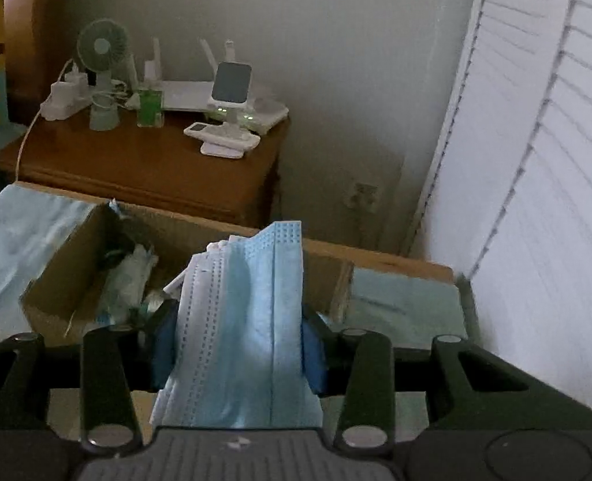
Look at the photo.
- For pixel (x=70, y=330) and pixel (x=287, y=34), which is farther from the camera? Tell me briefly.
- Of pixel (x=70, y=330) and pixel (x=287, y=34), the one sitting further away is pixel (x=287, y=34).
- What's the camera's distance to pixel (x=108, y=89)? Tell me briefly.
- In camera coordinates, pixel (x=108, y=89) has a depth of 71.4 cm.
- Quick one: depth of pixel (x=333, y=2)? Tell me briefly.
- The z-distance from the camera to pixel (x=333, y=2) is 77.2 cm.
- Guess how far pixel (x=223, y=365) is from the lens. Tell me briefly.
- The range from the camera to pixel (x=223, y=365) is 12.5 cm.
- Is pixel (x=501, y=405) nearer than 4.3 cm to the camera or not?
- no
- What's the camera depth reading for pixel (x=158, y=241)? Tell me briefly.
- From the lens, pixel (x=158, y=241) is about 36.9 cm away.
